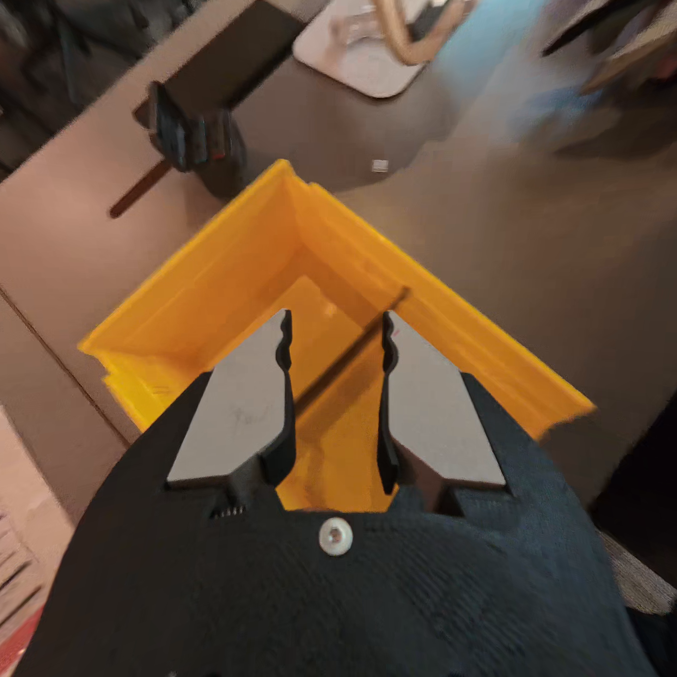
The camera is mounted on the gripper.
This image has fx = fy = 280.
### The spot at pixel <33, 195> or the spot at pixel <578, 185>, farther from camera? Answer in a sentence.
When the spot at pixel <33, 195> and the spot at pixel <578, 185> are compared by camera distance, the farther is the spot at pixel <33, 195>.

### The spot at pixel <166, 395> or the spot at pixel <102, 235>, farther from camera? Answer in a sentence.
When the spot at pixel <166, 395> and the spot at pixel <102, 235> are compared by camera distance, the farther is the spot at pixel <102, 235>.

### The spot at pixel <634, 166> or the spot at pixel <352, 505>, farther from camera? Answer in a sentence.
When the spot at pixel <634, 166> and the spot at pixel <352, 505> are compared by camera distance, the farther is the spot at pixel <634, 166>.

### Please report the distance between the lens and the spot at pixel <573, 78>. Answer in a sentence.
The spot at pixel <573, 78> lies at roughly 33.4 cm from the camera.

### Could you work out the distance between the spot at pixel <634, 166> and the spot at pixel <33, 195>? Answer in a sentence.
The spot at pixel <634, 166> and the spot at pixel <33, 195> are 72.5 cm apart.

